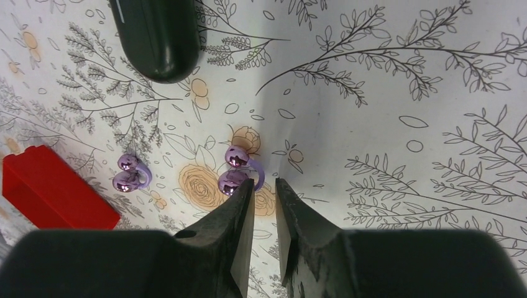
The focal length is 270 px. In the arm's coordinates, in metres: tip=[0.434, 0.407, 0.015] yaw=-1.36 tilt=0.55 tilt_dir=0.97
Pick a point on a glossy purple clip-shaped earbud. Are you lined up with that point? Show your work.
Glossy purple clip-shaped earbud: at (127, 183)
Where the gripper would land: (269, 178)
Gap right in the picture ≈ -0.107 m
Gap up in the picture ≈ -0.024 m
Picture right, in the arm's axes = (cos(yaw), sin(yaw)) = (cos(-1.36), sin(-1.36)) = (0.209, -0.978)
Picture up, in the arm's axes = (-sin(yaw), cos(yaw)) = (0.978, 0.209)
Move = gap right · picture right + gap up · picture up = -0.107 · (0.209, -0.978) + (-0.024) · (0.978, 0.209) = (-0.046, 0.100) m
Goal = tip + move = (0.434, 0.407) + (-0.046, 0.100) = (0.388, 0.507) m
Distance to move = √((-0.046)² + 0.100²) = 0.110 m
Lined up (within 0.02 m)? 0.110 ≥ 0.02, so no
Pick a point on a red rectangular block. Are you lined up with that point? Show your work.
Red rectangular block: at (48, 192)
Where the gripper would land: (269, 178)
Gap right in the picture ≈ -0.190 m
Gap up in the picture ≈ -0.046 m
Picture right, in the arm's axes = (cos(yaw), sin(yaw)) = (cos(-1.36), sin(-1.36)) = (0.209, -0.978)
Picture up, in the arm's axes = (-sin(yaw), cos(yaw)) = (0.978, 0.209)
Move = gap right · picture right + gap up · picture up = -0.190 · (0.209, -0.978) + (-0.046) · (0.978, 0.209) = (-0.085, 0.176) m
Goal = tip + move = (0.434, 0.407) + (-0.085, 0.176) = (0.349, 0.583) m
Distance to move = √((-0.085)² + 0.176²) = 0.195 m
Lined up (within 0.02 m)? 0.195 ≥ 0.02, so no
